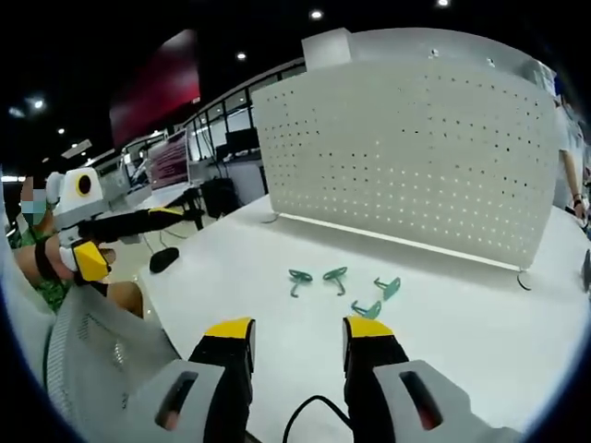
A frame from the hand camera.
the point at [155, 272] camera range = 395 millimeters.
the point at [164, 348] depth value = 212 millimeters.
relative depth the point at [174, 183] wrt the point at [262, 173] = -1511 millimeters.
